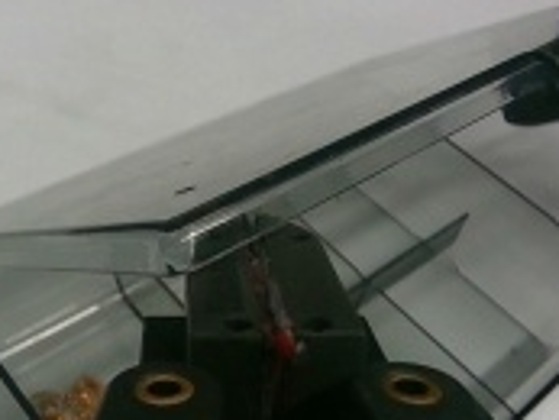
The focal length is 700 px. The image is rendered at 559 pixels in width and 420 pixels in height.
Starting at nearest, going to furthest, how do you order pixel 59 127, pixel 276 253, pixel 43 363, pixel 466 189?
pixel 276 253 < pixel 43 363 < pixel 59 127 < pixel 466 189

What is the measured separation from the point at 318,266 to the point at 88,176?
0.646 feet

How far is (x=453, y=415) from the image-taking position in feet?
0.230

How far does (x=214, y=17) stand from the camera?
379 millimetres

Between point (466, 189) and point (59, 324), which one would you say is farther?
point (466, 189)

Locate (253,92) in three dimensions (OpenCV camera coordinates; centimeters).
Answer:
(-1.3, -5.6, 34.0)

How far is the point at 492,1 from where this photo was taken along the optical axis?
0.472 m

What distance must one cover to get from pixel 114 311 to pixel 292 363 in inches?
6.46

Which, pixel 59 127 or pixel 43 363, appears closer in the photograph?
pixel 43 363

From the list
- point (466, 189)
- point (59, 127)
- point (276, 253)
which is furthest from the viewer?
point (466, 189)

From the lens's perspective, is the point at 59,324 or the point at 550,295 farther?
the point at 550,295

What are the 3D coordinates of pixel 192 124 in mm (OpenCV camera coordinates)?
(-39, -38, 311)

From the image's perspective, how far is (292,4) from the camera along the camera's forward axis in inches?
16.05

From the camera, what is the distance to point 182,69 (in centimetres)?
33.8

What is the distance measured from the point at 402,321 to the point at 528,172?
0.130 m

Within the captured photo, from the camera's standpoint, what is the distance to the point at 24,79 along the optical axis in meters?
0.305

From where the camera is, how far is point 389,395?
0.238ft

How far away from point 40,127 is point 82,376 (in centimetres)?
12.2

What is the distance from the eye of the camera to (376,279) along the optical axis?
0.242 m

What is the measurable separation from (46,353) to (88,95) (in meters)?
0.137

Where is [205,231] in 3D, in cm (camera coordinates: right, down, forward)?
(-1.0, 0.3, 8.8)

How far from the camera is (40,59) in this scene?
31.7cm

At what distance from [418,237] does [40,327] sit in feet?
0.511
